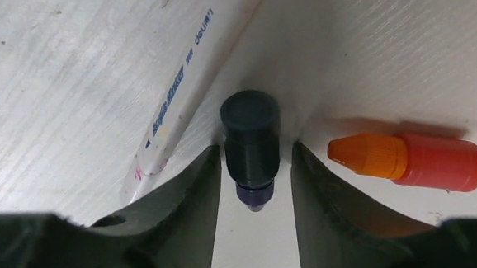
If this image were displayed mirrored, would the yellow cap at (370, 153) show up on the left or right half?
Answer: Left.
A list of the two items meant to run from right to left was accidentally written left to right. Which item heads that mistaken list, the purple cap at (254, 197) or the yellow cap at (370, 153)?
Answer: The purple cap.
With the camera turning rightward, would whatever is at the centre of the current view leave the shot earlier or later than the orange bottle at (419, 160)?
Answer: Earlier.
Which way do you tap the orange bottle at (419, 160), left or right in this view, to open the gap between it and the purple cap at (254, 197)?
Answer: Right.
